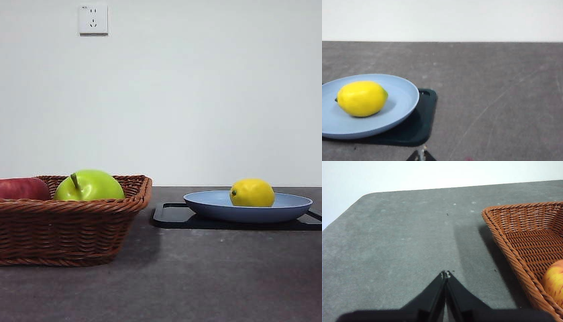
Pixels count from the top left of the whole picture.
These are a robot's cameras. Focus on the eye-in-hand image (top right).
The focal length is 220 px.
In terms of distance to the camera, between the lemon at (361, 97) and the plate at (402, 102) the larger belongs to the plate.
The estimated width of the lemon at (361, 97) is 3.0 inches.
